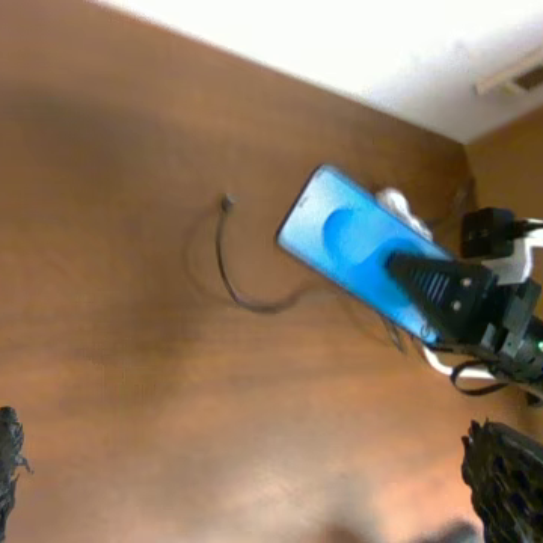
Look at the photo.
Give the along-axis distance from the fingertip plane to the phone. Round it.
Answer: 28cm
Does the phone appear on the right-hand side relative to the gripper? Return a boolean.
Answer: true
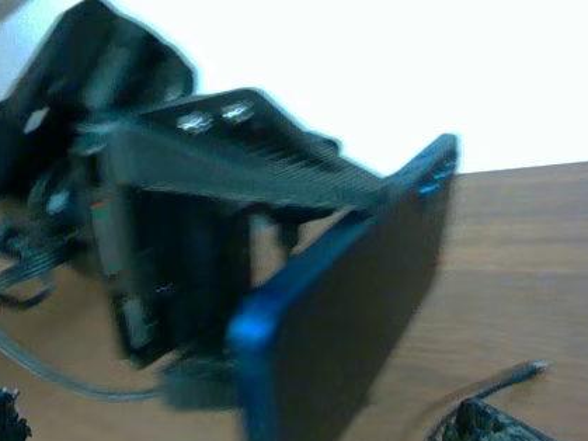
Give the along-axis distance from the fingertip plane to the phone near (319, 323). Round it.
Answer: 2cm
Does the phone near (319, 323) appear on the right-hand side relative to the gripper? Return a boolean.
Answer: true
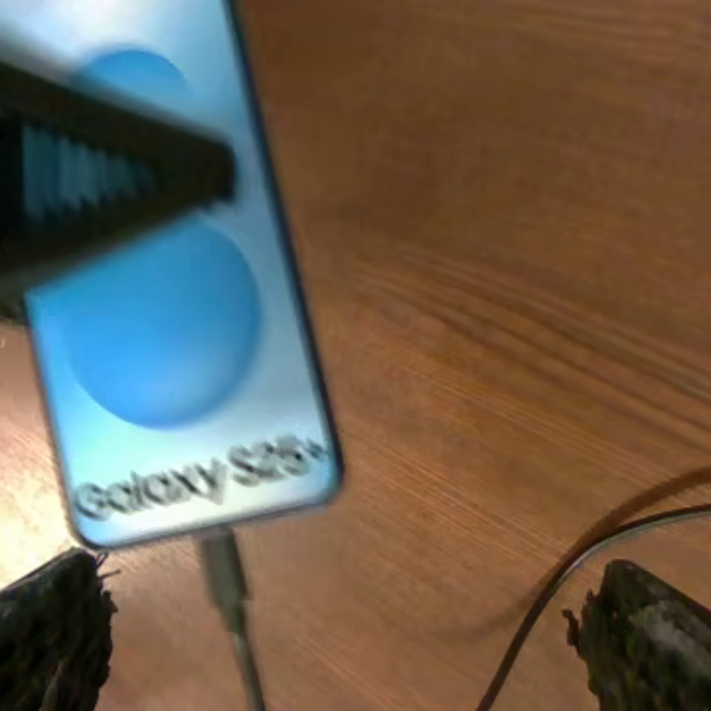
Give the along-axis distance from the fingertip plane to the phone. Round it.
Answer: 6cm
Does the phone appear on the right-hand side relative to the gripper? Return a boolean.
Answer: false
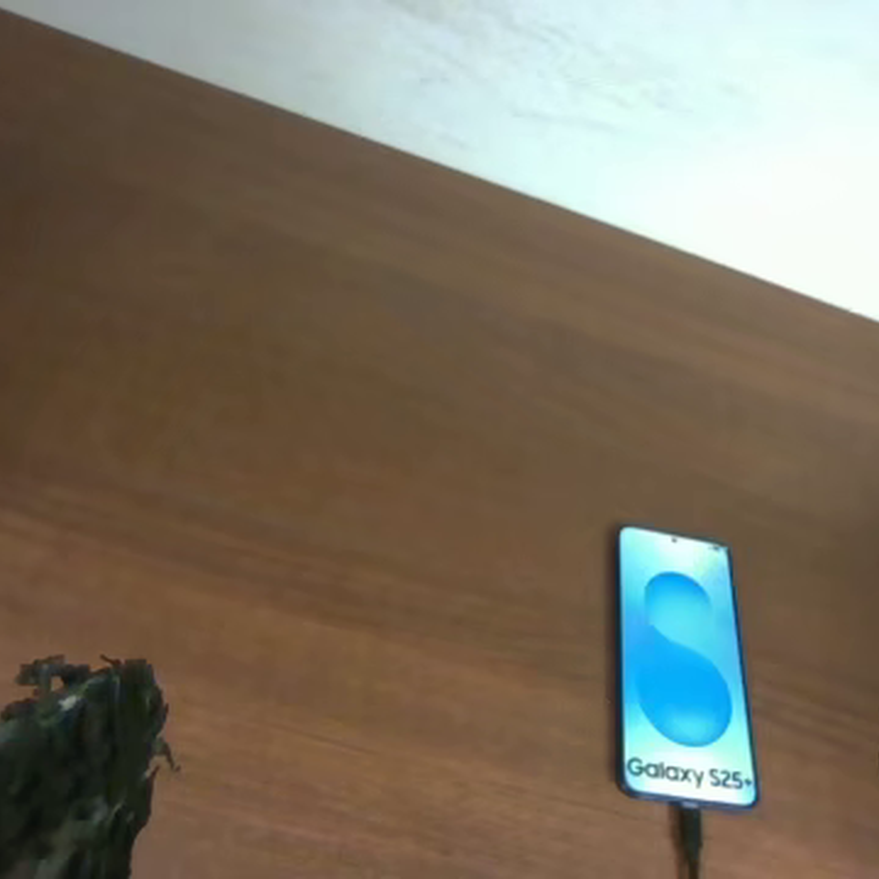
Give the along-axis distance from the fingertip plane to the phone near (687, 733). Round it.
Answer: 23cm
Does the phone appear on the right-hand side relative to the gripper? Return a boolean.
Answer: true
